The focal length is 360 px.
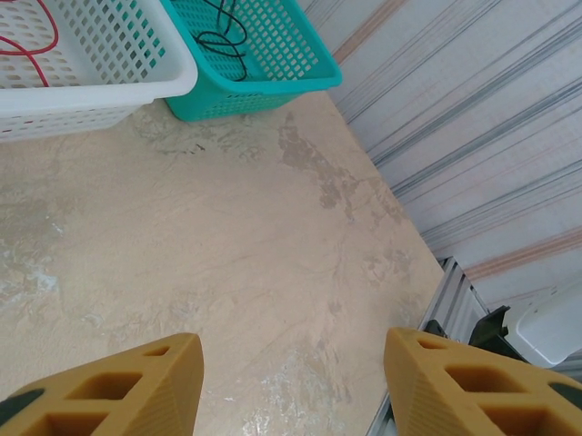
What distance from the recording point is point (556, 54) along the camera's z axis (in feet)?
1.779

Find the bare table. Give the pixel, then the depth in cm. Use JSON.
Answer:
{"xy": [272, 253], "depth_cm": 41.6}

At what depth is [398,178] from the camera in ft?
2.436

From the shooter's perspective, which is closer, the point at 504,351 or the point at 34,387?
the point at 34,387

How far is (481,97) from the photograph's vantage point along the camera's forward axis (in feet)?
2.014

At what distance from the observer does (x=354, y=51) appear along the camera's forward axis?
2.313 feet

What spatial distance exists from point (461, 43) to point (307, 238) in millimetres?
446

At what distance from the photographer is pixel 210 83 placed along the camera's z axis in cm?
33.2

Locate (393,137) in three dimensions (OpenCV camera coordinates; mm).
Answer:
(216, -159, 721)

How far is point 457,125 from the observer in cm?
64.9

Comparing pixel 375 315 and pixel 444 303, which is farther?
pixel 444 303

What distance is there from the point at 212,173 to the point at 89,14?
19.3 centimetres

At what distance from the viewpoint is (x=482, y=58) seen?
0.594 metres

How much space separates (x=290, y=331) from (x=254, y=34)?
44.4cm

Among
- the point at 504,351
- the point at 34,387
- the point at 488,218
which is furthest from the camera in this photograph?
the point at 488,218

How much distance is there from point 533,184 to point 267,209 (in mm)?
490

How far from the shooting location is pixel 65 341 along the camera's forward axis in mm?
250

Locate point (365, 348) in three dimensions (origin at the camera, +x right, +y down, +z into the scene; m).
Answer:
(0.098, 0.168, 0.447)
